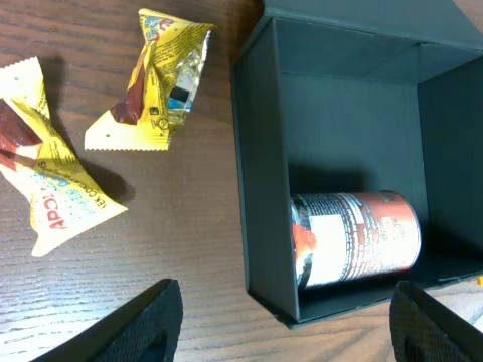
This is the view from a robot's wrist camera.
If this photo were printed across a two-page spread, which page would the packet at (x=3, y=100) be on, left or right? Answer: left
If a tool sits on the right side of the packet at (x=3, y=100) in the camera's view and pushes it sideways, will the packet at (x=3, y=100) move away from the gripper? Answer: yes
